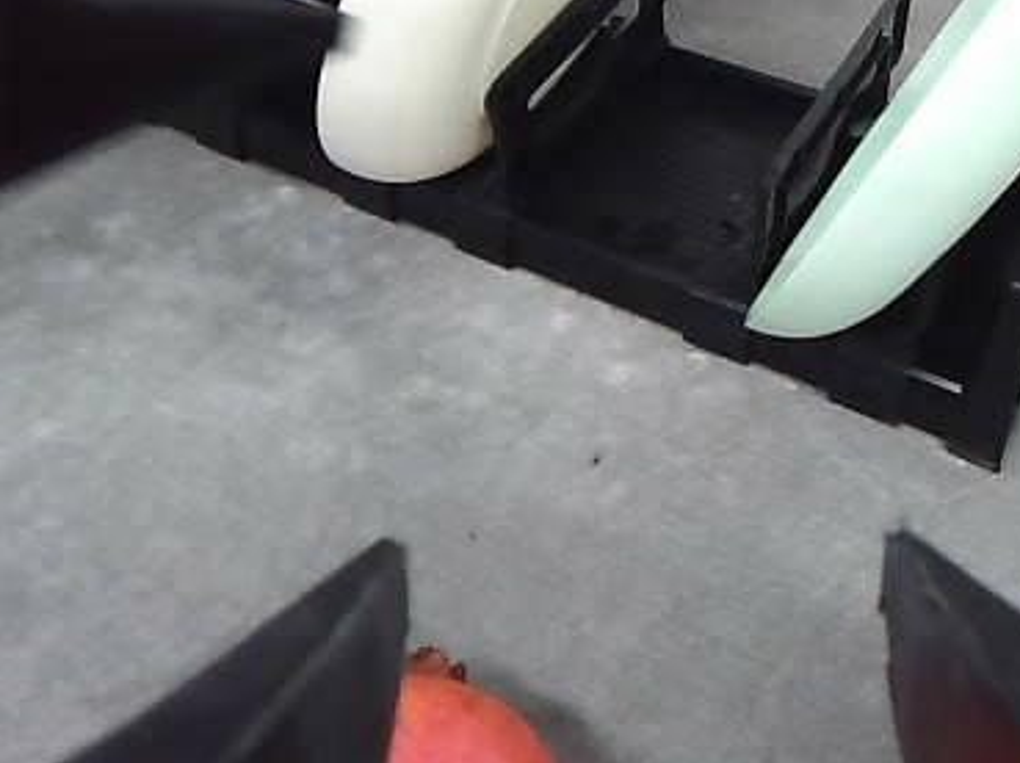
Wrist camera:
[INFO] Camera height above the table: 31.9 centimeters
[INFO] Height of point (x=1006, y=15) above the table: 16.1 centimeters
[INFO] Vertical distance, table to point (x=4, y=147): 14.9 centimeters
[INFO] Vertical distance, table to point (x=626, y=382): 0.0 centimeters
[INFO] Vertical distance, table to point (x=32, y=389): 0.0 centimeters
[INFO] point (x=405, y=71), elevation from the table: 10.6 centimeters
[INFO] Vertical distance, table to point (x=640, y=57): 2.1 centimeters
